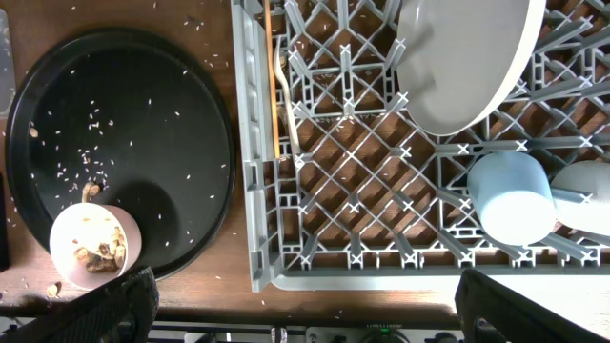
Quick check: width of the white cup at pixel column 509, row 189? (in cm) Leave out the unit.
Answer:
7.3
